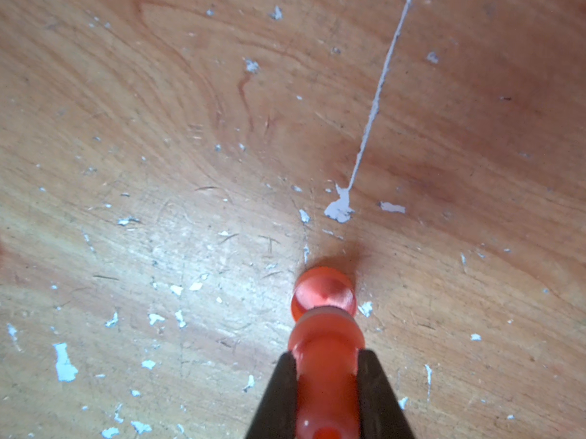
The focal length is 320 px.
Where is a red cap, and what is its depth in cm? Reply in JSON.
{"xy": [322, 292], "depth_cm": 12.8}
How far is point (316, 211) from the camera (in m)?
0.127
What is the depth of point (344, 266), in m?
0.133
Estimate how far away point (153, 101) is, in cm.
11.7
